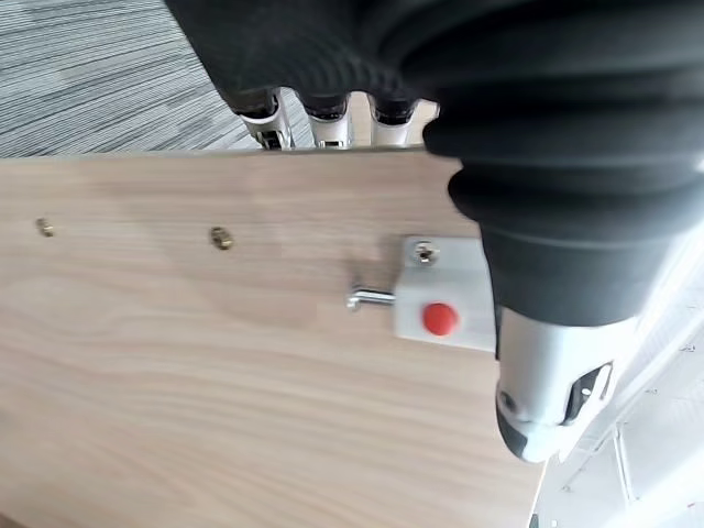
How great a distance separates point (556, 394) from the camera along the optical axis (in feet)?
0.235

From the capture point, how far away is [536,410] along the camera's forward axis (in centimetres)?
7.7

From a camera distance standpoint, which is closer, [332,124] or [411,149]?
[411,149]

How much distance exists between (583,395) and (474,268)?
0.048m

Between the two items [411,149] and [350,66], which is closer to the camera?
[350,66]

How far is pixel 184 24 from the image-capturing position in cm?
7.3

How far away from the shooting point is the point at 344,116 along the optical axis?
15.6cm

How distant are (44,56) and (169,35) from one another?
0.298 metres

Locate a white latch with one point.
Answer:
(441, 314)

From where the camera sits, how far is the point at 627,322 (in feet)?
0.198

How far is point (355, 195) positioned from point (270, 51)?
4.8cm

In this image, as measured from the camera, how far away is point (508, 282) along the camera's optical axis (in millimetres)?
64

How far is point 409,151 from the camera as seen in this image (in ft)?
0.322

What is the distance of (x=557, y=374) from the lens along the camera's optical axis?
6.9 centimetres

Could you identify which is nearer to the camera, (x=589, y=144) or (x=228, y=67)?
(x=589, y=144)

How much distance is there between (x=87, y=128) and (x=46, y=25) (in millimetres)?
199

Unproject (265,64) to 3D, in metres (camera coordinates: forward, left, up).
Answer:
(0.074, 0.020, 0.047)

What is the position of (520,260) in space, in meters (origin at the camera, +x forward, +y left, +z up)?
(0.059, -0.028, 0.004)
